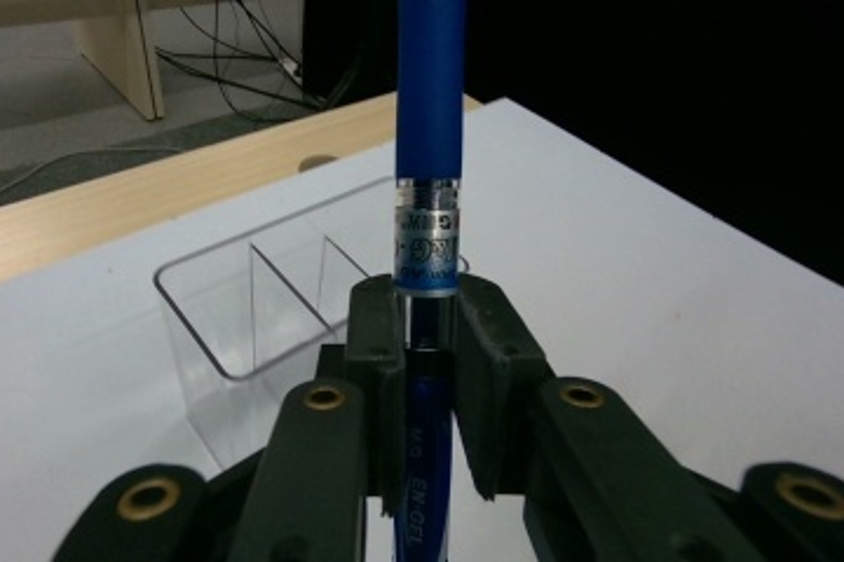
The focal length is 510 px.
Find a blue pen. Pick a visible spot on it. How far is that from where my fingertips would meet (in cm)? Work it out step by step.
Where the fingertips would meet: at (423, 315), depth ≈ 11.4 cm
Blue pen: at (439, 59), depth ≈ 8.5 cm
Forward = object depth - fingertip depth = 8.5 - 11.4 = -2.9 cm
Right of the fingertips ≈ 0.0 cm
Down from the fingertips ≈ -4.5 cm
Straight-line distance = √(forward² + right² + down²) = √((-2.9)² + 0.0² + (-4.5)²) = 5.4 cm
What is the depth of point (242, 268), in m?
0.220
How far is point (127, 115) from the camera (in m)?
1.650
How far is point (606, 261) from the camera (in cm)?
40.1
